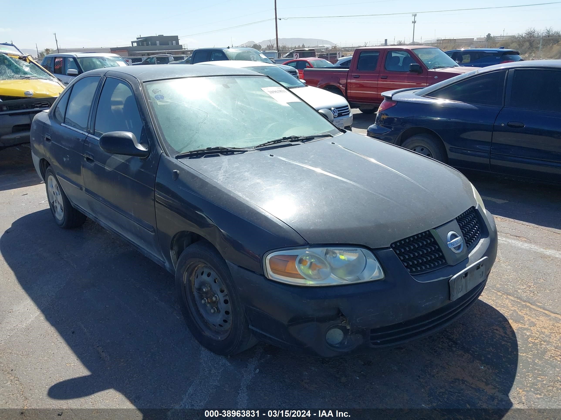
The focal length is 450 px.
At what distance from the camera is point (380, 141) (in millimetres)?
3873

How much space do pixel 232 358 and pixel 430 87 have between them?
5.05 m

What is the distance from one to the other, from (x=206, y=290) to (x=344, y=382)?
3.24 ft

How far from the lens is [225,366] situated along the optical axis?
2770 mm

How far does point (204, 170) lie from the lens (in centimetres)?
290

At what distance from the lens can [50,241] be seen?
15.6 feet

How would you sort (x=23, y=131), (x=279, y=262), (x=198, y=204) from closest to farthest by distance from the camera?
(x=279, y=262) < (x=198, y=204) < (x=23, y=131)

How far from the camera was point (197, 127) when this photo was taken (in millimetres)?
3311

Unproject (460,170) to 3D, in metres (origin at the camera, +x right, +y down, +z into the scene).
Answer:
(2.51, -0.56, 6.34)

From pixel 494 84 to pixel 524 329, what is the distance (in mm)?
3584

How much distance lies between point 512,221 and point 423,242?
114 inches

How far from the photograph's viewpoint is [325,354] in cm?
233

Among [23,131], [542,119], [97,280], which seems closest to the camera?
[97,280]

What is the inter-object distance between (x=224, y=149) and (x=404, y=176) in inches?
48.8

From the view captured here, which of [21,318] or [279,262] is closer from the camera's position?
[279,262]

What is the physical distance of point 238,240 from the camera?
8.02ft

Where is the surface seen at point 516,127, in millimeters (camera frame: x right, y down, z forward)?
(2717, -956, 5223)

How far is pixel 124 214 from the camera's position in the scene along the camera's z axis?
3.55 metres

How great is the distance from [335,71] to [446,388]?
412 inches

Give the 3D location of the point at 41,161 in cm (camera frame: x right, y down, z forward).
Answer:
(-269, -55, 511)

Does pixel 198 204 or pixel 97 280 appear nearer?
pixel 198 204

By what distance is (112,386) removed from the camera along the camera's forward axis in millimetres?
2641

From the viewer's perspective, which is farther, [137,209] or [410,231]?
[137,209]
